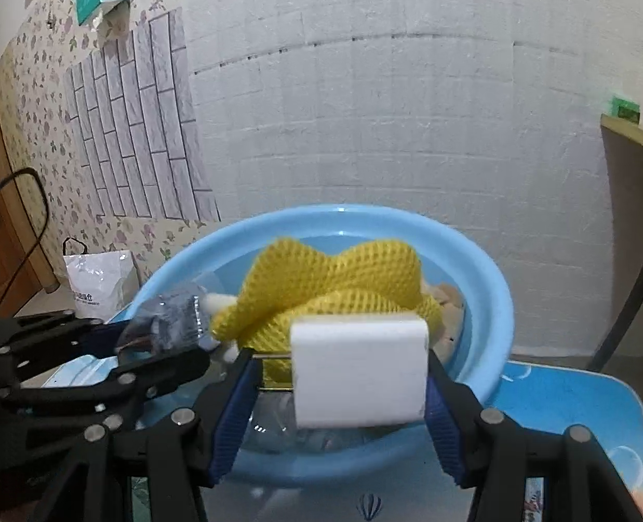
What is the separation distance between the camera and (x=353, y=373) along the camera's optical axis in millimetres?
100

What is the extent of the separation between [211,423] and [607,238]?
2.605 ft

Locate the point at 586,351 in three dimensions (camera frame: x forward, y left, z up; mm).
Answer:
(662, -766, -259)

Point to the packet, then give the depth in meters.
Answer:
(170, 320), 0.155 meters

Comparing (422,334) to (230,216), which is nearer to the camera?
(422,334)

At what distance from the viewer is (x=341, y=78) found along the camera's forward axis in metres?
0.545

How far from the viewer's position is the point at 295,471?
0.344 feet

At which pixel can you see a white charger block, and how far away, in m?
(360, 369), 0.100 m

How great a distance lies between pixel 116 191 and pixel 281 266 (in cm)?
107.5

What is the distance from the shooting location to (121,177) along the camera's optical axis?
878 millimetres

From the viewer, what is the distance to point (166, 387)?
123 mm

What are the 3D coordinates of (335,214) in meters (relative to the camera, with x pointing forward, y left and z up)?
(0.297, -0.013, 0.044)

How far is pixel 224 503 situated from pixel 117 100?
100.8 cm

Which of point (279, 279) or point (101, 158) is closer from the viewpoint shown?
point (279, 279)

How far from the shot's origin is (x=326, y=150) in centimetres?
63.9

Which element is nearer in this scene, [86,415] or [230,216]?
[86,415]

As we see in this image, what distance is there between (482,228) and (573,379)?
1.528 feet

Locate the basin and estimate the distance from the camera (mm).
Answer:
(497, 294), 167 mm

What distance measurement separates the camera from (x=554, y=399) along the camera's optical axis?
0.616ft

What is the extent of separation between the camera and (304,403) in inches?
3.86
